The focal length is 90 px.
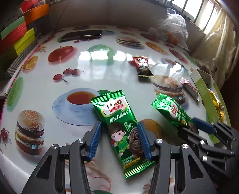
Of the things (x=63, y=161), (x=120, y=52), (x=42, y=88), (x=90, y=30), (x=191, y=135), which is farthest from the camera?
(x=90, y=30)

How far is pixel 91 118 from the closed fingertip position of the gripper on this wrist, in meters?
0.042

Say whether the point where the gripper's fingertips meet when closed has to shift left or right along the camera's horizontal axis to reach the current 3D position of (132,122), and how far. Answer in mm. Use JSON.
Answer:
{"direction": "right", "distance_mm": 19}

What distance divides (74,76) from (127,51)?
0.160m

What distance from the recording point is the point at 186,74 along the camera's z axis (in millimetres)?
235

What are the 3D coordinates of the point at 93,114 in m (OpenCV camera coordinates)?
(-0.039, 0.021, 0.134)

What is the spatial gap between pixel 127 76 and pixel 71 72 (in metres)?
0.118

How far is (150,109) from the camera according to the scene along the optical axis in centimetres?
15.3

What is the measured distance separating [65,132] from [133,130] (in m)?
0.097

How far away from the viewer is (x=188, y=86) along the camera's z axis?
7.34 inches

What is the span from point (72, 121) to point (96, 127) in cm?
4.7

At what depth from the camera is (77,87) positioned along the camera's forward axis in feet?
0.503

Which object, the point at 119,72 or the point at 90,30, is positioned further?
the point at 90,30

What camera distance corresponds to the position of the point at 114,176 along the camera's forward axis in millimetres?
94

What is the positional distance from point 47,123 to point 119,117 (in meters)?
0.118

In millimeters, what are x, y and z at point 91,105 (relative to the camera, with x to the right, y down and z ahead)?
(-43, 7, 141)

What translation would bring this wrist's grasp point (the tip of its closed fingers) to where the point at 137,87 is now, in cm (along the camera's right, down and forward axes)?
(3.5, -6.0, 4.2)

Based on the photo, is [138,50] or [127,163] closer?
[127,163]

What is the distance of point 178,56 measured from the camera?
11.57 inches

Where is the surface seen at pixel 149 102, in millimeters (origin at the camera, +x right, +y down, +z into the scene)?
(55, 4, 159)

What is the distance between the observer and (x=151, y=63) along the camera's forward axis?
0.223 meters

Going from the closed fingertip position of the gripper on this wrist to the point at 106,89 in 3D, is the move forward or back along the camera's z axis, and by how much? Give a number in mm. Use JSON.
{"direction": "forward", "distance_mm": 29}

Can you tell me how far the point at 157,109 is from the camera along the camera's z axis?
0.407 ft

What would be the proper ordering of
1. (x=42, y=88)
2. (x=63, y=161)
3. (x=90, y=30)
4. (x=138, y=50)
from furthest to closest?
(x=90, y=30) → (x=138, y=50) → (x=42, y=88) → (x=63, y=161)

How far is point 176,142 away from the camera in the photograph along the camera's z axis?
12.7 centimetres

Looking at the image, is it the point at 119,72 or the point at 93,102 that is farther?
the point at 119,72

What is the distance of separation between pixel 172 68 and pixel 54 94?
30.7cm
